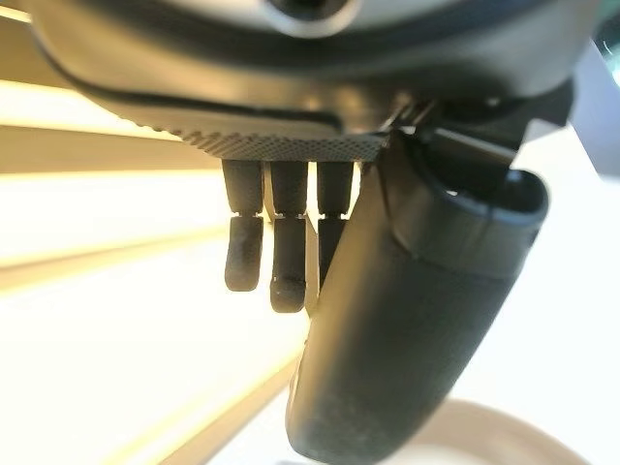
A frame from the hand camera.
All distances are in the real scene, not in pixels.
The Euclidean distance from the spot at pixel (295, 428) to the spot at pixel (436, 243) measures 3 inches.
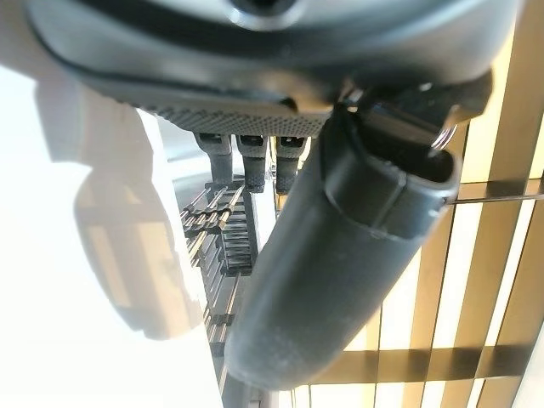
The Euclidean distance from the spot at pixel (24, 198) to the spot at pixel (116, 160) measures 1 inch.
